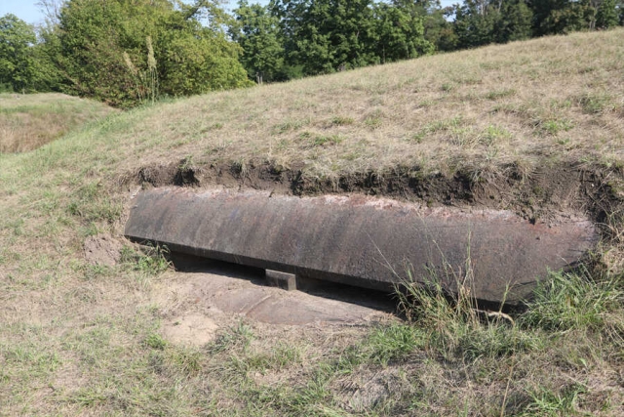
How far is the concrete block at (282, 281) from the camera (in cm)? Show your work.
Edge pixels: (265, 277), (296, 283)
Actual size ≈ 27.2 cm
Size in pixels = √((296 − 265)² + (283 − 277)²) = 32 px
Focal length ≈ 470 px
Distance from the camera = focal length × actual size ÷ size in pixels = 470 × 27.2 ÷ 32 = 399.5 cm
